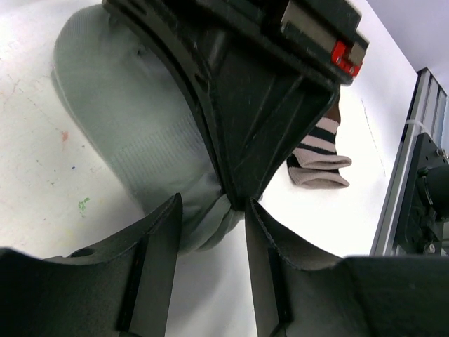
Which arrow key, left or right, moves a cursor on this image from the argyle sock at (313, 163) toward the grey ankle sock at (114, 87)?

Left

To carry the grey ankle sock at (114, 87) over to the argyle sock at (313, 163), should the arm head toward the right side of the frame?

Yes

Cutting away the image from the top down, is the argyle sock at (313, 163) gone before the grey ankle sock at (114, 87)?

No

